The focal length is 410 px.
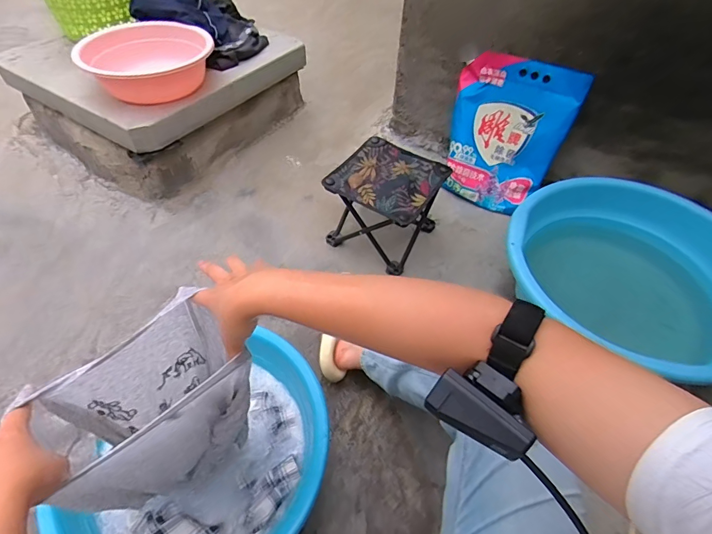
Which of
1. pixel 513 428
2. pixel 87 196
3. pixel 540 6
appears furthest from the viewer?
pixel 87 196

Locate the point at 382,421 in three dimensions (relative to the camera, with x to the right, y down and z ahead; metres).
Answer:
(0.059, 0.341, 0.903)

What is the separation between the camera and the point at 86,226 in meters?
1.214

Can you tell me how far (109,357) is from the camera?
481 mm

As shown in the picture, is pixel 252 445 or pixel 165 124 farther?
pixel 165 124

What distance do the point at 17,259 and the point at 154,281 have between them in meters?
0.419

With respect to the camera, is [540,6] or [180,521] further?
[540,6]

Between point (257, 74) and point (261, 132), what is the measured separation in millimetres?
217

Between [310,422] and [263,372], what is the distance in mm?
173

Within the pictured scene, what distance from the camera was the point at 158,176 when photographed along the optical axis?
3.981ft

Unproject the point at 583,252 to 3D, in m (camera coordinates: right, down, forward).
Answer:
(0.702, -0.045, 1.259)

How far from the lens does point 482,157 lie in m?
1.298

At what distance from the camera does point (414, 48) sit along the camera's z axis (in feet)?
4.291

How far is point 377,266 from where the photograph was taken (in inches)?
46.62

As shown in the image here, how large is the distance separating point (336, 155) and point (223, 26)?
55.8 centimetres

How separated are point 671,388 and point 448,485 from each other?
423 mm

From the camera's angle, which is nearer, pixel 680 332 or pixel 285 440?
pixel 285 440

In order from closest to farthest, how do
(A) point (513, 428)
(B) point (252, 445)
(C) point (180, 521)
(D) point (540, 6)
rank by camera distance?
1. (A) point (513, 428)
2. (C) point (180, 521)
3. (B) point (252, 445)
4. (D) point (540, 6)

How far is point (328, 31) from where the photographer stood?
2.068 meters

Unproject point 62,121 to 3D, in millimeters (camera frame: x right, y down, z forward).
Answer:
(-921, -456, 1280)

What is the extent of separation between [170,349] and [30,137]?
1.392m

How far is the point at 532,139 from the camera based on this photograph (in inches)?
48.90

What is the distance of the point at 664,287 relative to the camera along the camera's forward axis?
1162 mm
